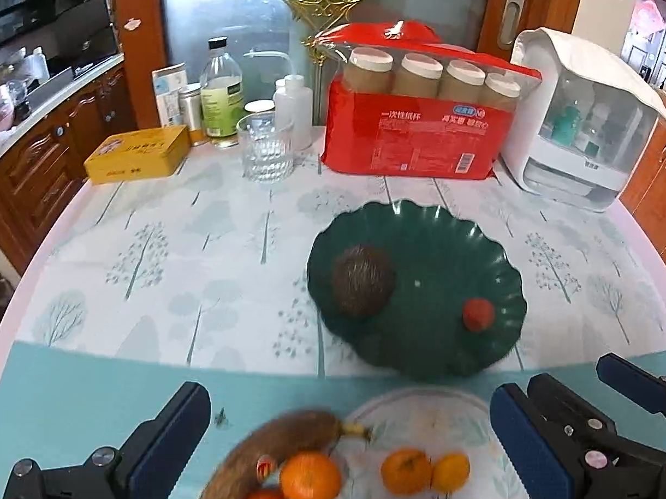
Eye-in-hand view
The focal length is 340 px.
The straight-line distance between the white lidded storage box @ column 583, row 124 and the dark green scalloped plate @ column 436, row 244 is 37.2 centimeters.
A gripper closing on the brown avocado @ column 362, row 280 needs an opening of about 6.1 centimeters.
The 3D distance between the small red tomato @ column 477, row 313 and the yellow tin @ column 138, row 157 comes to 54.0 centimeters.
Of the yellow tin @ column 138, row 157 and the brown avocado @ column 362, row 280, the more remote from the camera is the yellow tin.
